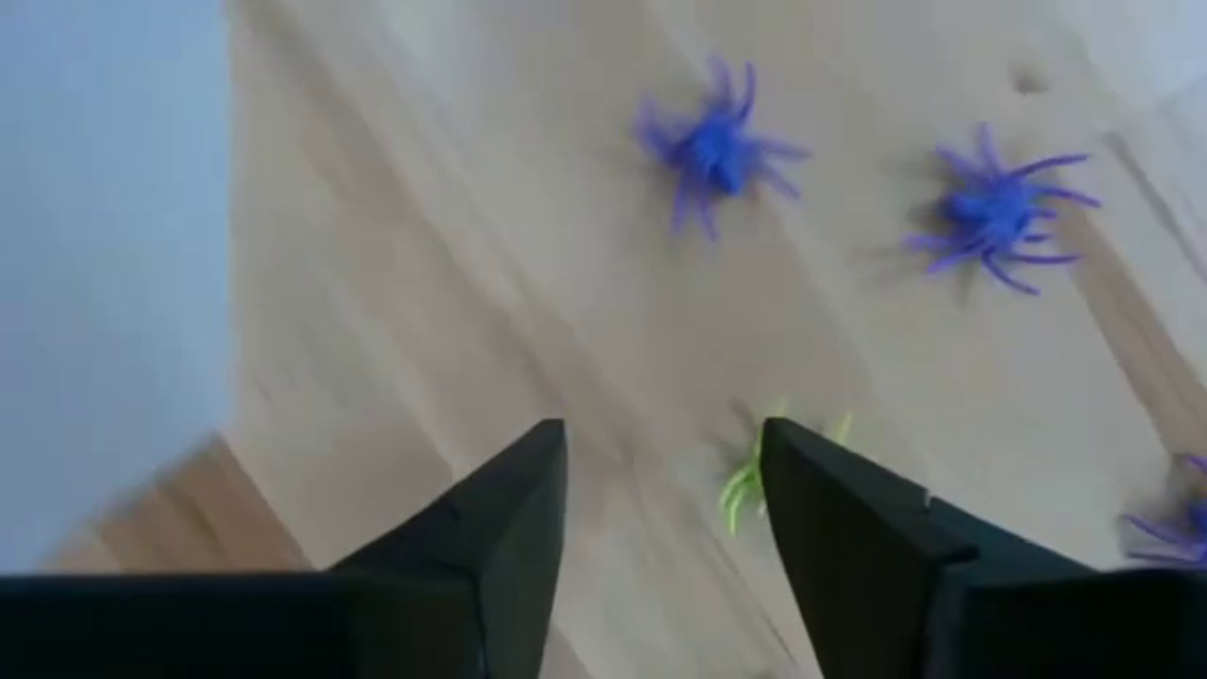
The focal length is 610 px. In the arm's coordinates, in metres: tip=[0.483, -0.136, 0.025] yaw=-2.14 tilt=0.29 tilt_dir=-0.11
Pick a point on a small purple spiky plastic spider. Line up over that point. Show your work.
Small purple spiky plastic spider: at (1175, 538)
Where the gripper would land: (679, 409)
Offset right in the picture ≈ 0.108 m
Offset up in the picture ≈ -0.027 m
Picture right, in the arm's axes = (cos(yaw), sin(yaw)) = (cos(-2.14), sin(-2.14)) = (-0.539, -0.842)
Picture up, in the arm's axes = (-sin(yaw), cos(yaw)) = (0.842, -0.539)
Move = offset right × picture right + offset up × picture up = 0.108 × (-0.539, -0.842) + (-0.027) × (0.842, -0.539) = (-0.081, -0.076) m
Goal = tip + move = (0.483, -0.136) + (-0.081, -0.076) = (0.402, -0.212) m
Length of the move = √((-0.081)² + (-0.076)²) = 0.111 m
Lined up to begin with (within 0.02 m)? 0.111 ≥ 0.02, so no
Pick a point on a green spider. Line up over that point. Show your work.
Green spider: at (744, 487)
Where the gripper would land: (679, 409)
Offset right in the picture ≈ 0.015 m
Offset up in the picture ≈ -0.018 m
Picture right, in the arm's axes = (cos(yaw), sin(yaw)) = (cos(-2.14), sin(-2.14)) = (-0.539, -0.842)
Picture up, in the arm's axes = (-sin(yaw), cos(yaw)) = (0.842, -0.539)
Move = offset right × picture right + offset up × picture up = 0.015 × (-0.539, -0.842) + (-0.018) × (0.842, -0.539) = (-0.023, -0.003) m
Goal = tip + move = (0.483, -0.136) + (-0.023, -0.003) = (0.460, -0.139) m
Length of the move = √((-0.023)² + (-0.003)²) = 0.023 m
Lined up to begin with (within 0.02 m)? 0.023 ≥ 0.02, so no
